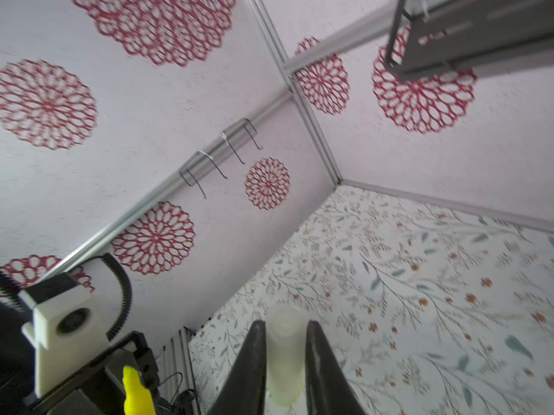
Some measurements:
Comparing the spot at pixel (x=170, y=14) with the spot at pixel (x=503, y=212), the nearer to the camera is the spot at pixel (x=503, y=212).
The range from the camera to the spot at pixel (x=78, y=38) is 52.0 cm.
In camera coordinates, the spot at pixel (x=190, y=181) has a depth of 66.5 cm.
Of the spot at pixel (x=276, y=358) and the spot at pixel (x=61, y=44), the more remote from the camera is the spot at pixel (x=61, y=44).
